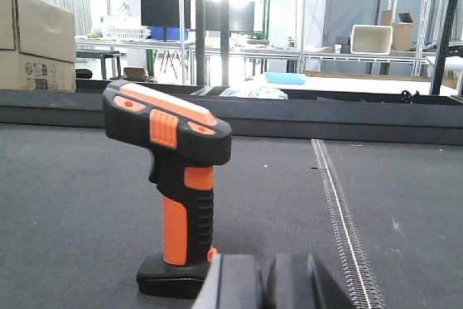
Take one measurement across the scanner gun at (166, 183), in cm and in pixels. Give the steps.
Physical size ≈ 17.8 cm
Endpoints: (166, 94), (166, 296)
Size in the image = 296 − 94 = 202 px
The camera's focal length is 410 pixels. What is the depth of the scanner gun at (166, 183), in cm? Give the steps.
Depth = focal length × physical size ÷ size in the image = 410 × 17.8 ÷ 202 = 36.1 cm
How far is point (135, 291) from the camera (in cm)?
38.1
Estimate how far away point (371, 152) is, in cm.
84.6
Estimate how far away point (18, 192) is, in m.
0.585
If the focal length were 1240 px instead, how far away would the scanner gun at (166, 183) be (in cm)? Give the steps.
Depth = focal length × physical size ÷ size in the image = 1240 × 17.8 ÷ 202 = 109.3 cm
